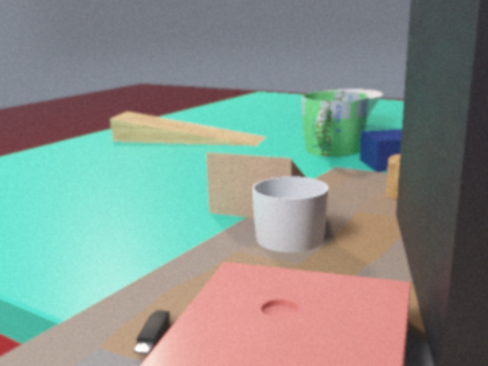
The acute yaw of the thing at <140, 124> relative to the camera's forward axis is 75 degrees.
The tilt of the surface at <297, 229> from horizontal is 86 degrees.
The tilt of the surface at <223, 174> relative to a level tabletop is 90 degrees.
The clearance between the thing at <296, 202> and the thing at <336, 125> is 0.17 m.
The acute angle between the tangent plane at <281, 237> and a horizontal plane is 85 degrees.
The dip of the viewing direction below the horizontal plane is 17 degrees.
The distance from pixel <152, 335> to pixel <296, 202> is 0.14 m.
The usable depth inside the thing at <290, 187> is 0.03 m.
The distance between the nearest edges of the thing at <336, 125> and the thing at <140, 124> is 0.06 m.
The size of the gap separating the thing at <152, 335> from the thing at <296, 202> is 0.11 m.
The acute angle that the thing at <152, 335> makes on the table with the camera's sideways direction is 81 degrees.
